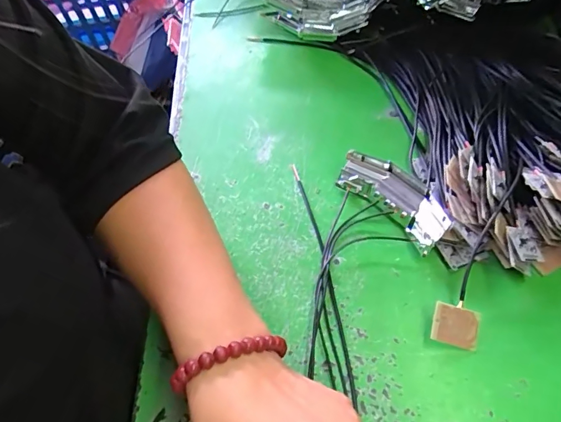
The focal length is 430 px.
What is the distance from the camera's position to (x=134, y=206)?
264 mm

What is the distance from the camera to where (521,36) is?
394 millimetres

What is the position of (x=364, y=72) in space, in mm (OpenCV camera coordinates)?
(89, -146, 451)

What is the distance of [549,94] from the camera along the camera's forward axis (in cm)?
35.9

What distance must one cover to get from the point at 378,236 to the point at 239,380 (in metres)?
0.17

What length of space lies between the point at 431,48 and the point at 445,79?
5.2 centimetres

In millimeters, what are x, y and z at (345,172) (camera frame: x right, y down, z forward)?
(54, -32, 355)

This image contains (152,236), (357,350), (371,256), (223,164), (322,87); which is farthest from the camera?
(322,87)

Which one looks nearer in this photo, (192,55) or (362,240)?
(362,240)

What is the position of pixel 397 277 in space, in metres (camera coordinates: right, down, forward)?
(0.086, 0.049, 0.314)

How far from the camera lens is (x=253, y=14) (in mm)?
519

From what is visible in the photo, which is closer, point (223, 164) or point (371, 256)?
point (371, 256)

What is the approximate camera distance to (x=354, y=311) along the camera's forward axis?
303mm

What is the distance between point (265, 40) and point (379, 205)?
10.38 inches

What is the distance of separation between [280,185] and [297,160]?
0.03 metres

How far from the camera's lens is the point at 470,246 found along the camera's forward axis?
30.6 centimetres

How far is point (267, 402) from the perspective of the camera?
205 mm

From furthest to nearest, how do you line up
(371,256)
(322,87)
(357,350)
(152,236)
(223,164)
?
1. (322,87)
2. (223,164)
3. (371,256)
4. (357,350)
5. (152,236)

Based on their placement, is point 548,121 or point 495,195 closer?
point 495,195

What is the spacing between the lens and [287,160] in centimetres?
38.8

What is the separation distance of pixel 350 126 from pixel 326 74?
84 millimetres

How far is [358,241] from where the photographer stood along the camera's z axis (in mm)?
331

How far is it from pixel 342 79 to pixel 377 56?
0.04m
